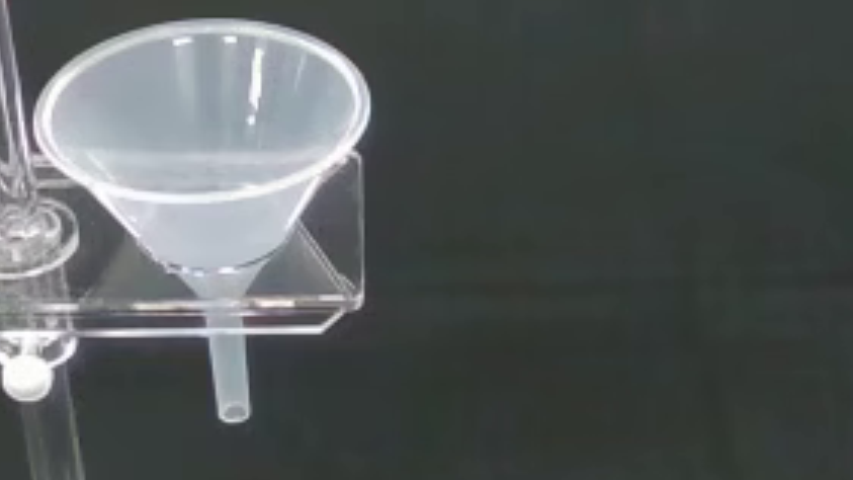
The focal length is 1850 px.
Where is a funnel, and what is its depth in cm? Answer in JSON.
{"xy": [204, 129], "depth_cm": 53.2}
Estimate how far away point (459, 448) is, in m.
0.726
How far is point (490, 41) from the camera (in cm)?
96.4
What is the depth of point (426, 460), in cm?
72.1
